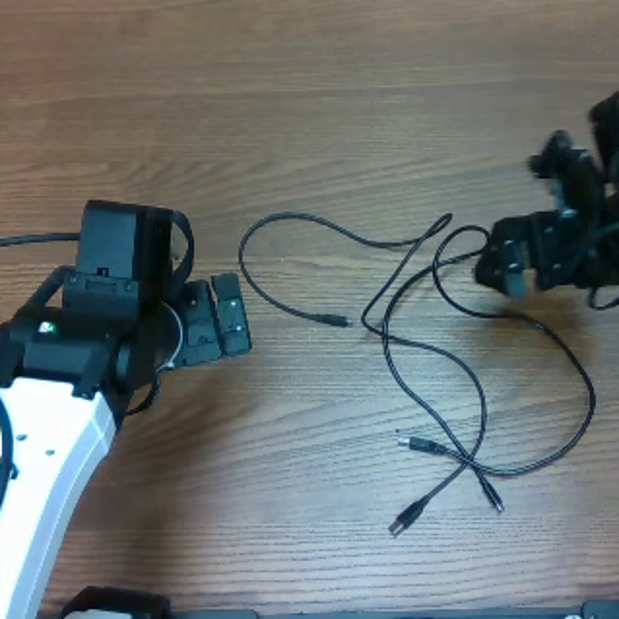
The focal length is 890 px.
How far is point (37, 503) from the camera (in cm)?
46.2
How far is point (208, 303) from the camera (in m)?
0.70
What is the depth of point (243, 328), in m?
0.72
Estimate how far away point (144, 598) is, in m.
0.70
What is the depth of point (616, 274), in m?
0.77
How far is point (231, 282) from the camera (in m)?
0.73
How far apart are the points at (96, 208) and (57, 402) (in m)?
0.14
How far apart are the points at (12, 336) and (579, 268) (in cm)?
44.9
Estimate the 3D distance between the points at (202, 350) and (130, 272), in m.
0.14
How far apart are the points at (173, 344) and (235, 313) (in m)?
0.07
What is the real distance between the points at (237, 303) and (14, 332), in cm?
22.1
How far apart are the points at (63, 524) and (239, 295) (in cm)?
27.0
